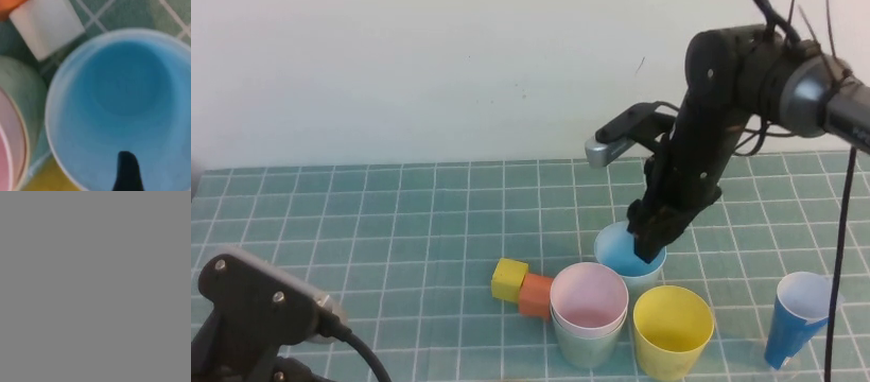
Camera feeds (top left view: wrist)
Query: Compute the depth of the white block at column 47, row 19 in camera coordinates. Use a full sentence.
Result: The distance between the lens and the white block at column 47, row 19 is 16.6 centimeters.
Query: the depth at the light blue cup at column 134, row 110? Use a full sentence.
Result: The distance between the lens and the light blue cup at column 134, row 110 is 19.9 centimeters.
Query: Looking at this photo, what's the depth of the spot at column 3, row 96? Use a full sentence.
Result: The depth of the spot at column 3, row 96 is 11.8 centimeters.
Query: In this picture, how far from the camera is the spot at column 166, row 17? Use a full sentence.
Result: The estimated depth of the spot at column 166, row 17 from the camera is 18.8 centimeters.
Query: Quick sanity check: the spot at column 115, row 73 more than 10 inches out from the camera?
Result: No
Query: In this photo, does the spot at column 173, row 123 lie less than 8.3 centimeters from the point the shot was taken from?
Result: No
